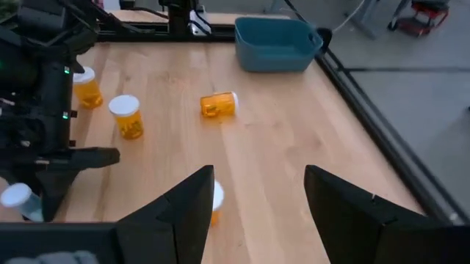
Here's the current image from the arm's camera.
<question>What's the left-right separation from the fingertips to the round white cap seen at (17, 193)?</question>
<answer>left by 10.3 in</answer>
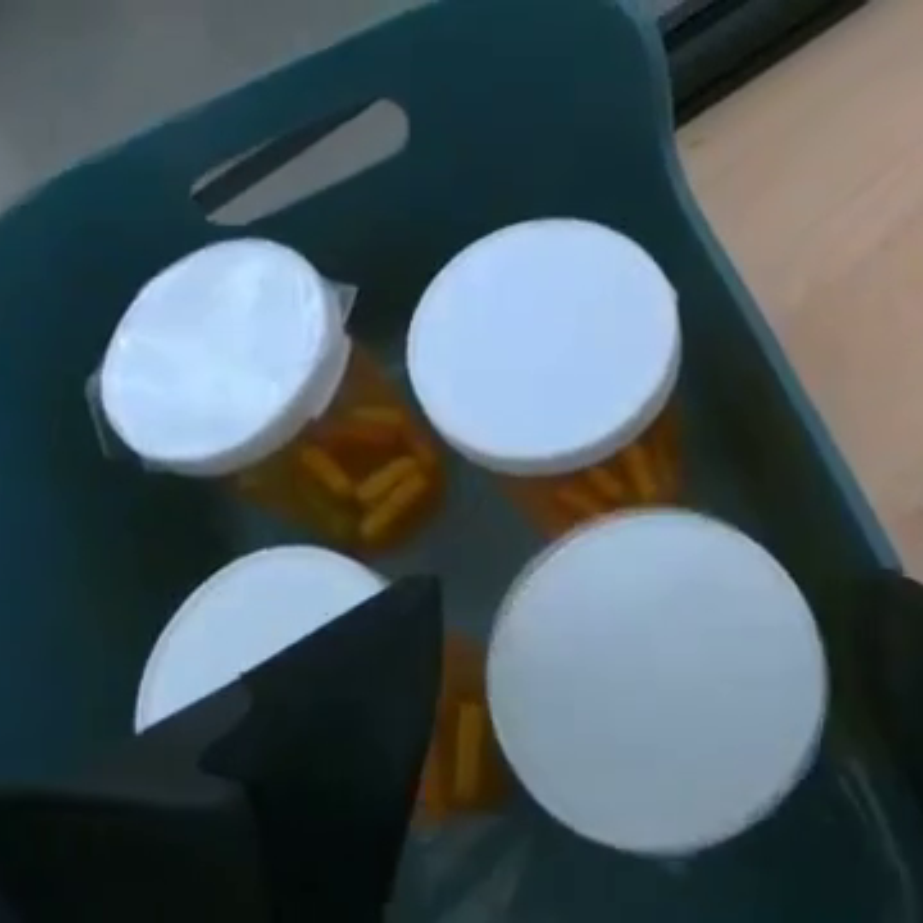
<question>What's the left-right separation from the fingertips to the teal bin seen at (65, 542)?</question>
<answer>left by 4.2 in</answer>
